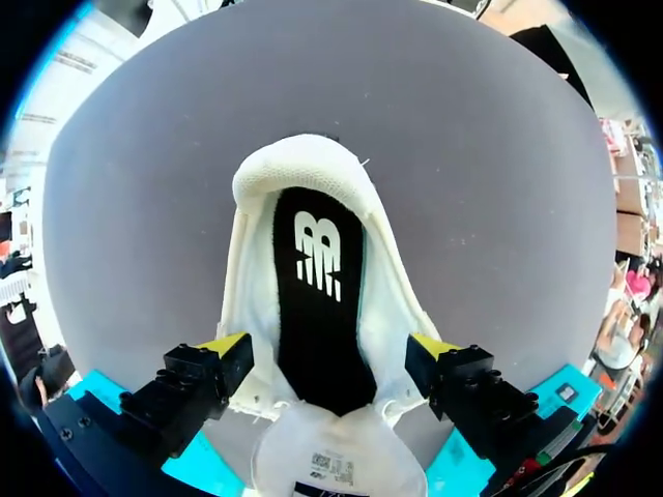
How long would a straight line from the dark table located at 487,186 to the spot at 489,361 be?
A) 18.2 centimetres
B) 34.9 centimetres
A) 18.2 centimetres
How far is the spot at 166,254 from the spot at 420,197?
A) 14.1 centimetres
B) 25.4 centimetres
B) 25.4 centimetres
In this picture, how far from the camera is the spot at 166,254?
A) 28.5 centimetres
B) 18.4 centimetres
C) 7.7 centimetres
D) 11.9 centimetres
B) 18.4 centimetres
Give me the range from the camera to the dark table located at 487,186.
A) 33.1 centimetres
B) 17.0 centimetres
B) 17.0 centimetres
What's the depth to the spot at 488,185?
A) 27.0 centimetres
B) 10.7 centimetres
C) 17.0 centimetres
C) 17.0 centimetres
